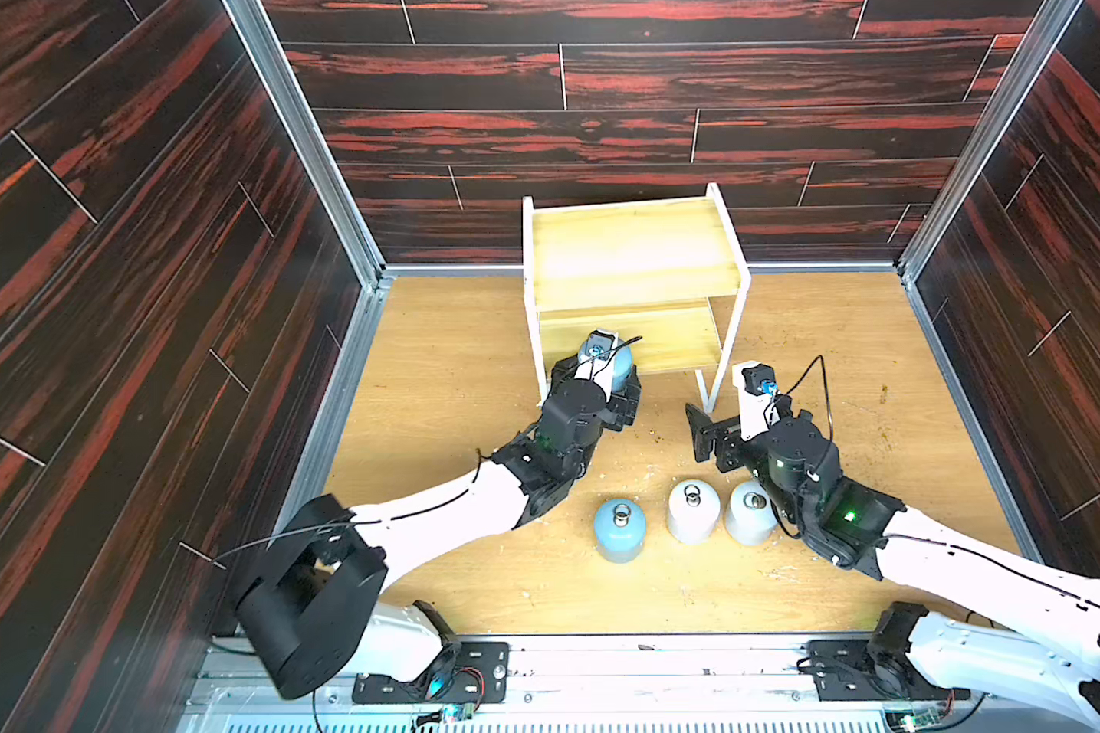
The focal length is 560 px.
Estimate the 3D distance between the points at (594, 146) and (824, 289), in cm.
57.0
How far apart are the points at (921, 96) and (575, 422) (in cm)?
81.9
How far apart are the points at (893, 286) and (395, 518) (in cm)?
110.2
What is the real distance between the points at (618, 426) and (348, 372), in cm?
63.0
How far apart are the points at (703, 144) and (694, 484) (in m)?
0.59
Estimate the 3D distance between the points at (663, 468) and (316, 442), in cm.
63.1
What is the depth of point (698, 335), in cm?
91.5
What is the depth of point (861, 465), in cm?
94.4
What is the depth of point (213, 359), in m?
0.79
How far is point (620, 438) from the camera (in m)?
0.98
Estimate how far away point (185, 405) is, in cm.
73.2
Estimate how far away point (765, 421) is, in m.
0.65
